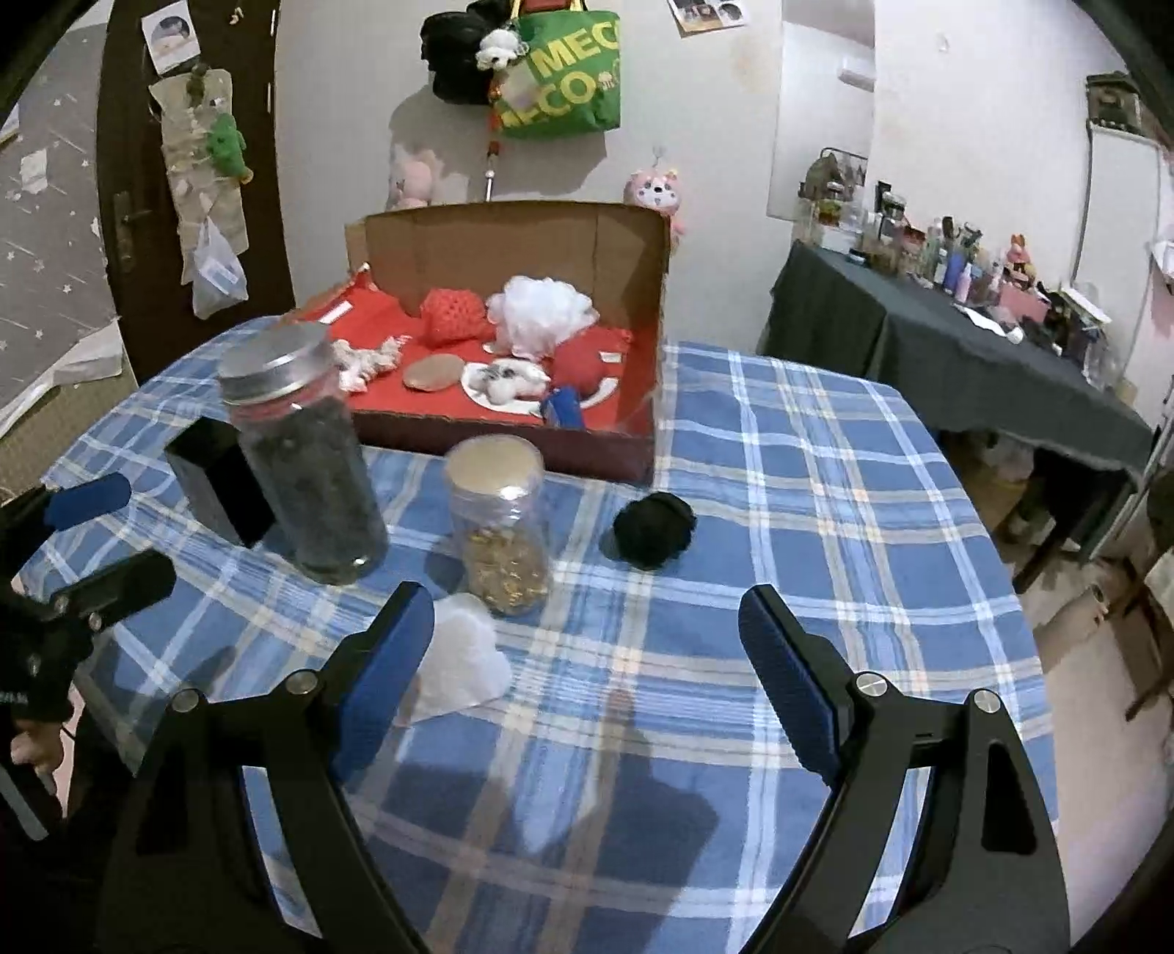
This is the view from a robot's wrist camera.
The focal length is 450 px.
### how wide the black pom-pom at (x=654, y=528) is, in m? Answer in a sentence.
The true width of the black pom-pom at (x=654, y=528) is 0.043 metres.

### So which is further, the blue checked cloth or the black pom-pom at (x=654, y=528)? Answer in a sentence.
Of the pair the blue checked cloth and the black pom-pom at (x=654, y=528), the one farther out is the black pom-pom.

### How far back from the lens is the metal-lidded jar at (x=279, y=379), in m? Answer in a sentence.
Looking through the camera, the metal-lidded jar at (x=279, y=379) is about 0.143 metres away.

